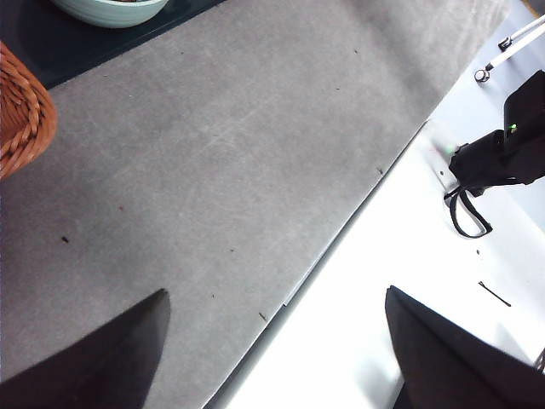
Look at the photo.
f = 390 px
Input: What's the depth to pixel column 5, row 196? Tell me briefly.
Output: 25.9cm, roughly.
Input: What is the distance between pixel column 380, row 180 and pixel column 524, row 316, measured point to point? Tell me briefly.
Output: About 25.3cm.
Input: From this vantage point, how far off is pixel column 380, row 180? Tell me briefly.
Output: About 44.3cm from the camera.
